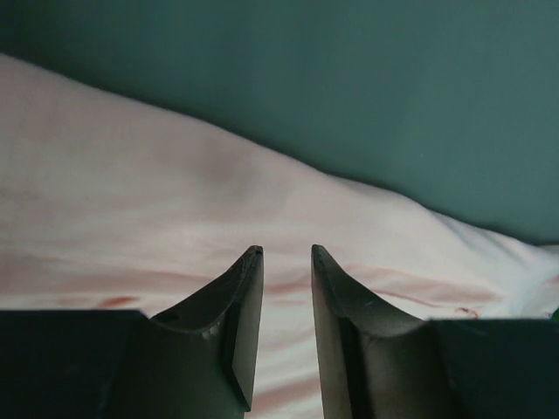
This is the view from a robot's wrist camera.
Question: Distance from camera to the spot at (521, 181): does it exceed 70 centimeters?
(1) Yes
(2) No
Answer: (2)

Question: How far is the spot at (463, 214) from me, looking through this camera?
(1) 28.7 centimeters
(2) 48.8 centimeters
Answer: (1)

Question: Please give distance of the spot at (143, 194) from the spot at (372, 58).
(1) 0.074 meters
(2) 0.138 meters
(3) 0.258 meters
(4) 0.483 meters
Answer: (2)

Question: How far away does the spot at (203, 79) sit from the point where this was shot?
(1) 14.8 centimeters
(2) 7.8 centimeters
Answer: (1)

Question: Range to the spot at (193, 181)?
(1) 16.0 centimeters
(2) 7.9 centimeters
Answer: (1)

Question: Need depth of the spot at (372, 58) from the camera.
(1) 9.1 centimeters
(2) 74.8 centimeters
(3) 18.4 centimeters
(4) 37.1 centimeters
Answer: (3)

